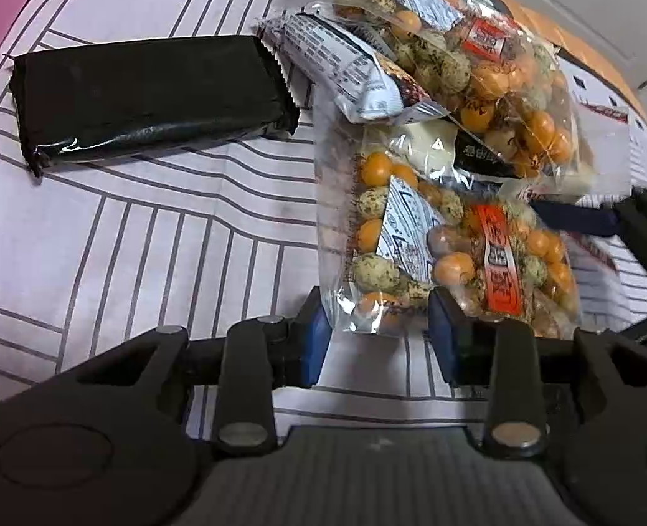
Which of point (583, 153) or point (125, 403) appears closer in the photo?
point (125, 403)

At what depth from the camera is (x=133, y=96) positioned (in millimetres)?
160

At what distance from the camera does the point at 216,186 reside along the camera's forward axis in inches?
6.99

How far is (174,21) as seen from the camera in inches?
7.90

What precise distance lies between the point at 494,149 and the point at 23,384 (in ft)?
0.688

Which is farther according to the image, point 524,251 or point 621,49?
point 621,49

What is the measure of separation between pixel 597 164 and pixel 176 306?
0.776 ft

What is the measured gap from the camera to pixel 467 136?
0.666 ft

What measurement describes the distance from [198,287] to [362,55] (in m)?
0.108

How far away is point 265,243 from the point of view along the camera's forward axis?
178mm

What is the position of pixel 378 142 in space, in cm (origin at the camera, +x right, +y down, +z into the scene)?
(2.2, -4.9, 18.6)

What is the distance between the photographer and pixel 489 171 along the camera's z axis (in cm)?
20.7

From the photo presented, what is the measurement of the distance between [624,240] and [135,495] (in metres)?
0.227

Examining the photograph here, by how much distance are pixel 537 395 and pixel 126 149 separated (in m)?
0.152

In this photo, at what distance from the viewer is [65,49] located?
0.502 ft

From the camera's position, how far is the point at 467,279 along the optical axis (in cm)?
17.4

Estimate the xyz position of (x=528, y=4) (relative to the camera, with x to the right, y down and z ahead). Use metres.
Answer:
(0.594, -0.751, 1.124)

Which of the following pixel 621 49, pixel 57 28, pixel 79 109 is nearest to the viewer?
pixel 79 109

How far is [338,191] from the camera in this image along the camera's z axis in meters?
0.184

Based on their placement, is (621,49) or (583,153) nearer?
(583,153)

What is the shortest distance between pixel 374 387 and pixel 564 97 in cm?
17.6

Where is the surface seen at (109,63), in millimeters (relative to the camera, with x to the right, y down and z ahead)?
(-87, -75, 160)

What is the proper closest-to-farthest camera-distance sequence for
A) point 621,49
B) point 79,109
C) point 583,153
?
point 79,109 → point 583,153 → point 621,49
